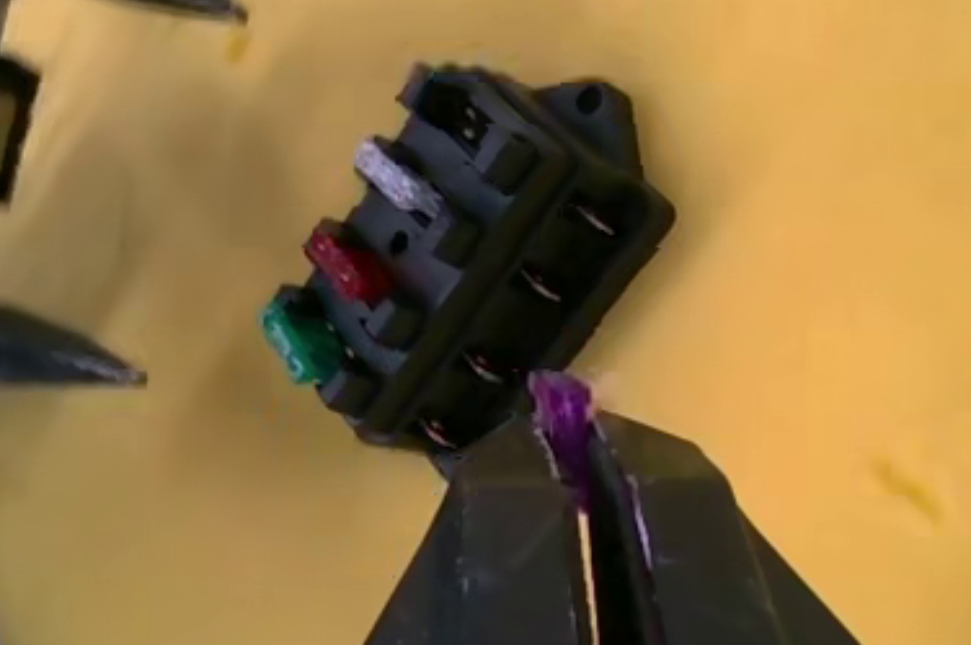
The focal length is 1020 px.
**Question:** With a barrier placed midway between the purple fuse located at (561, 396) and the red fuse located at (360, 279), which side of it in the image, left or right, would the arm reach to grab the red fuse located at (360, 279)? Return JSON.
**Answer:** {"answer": "left"}

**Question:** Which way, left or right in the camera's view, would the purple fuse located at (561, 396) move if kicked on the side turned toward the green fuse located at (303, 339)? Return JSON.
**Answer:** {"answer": "right"}

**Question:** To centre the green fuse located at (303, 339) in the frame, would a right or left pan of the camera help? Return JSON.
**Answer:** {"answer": "left"}

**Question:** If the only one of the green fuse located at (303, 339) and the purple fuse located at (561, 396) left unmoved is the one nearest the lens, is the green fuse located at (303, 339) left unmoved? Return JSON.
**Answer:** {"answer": "no"}

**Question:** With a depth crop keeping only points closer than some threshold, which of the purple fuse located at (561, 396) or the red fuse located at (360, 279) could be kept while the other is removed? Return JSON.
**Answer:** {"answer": "the purple fuse"}

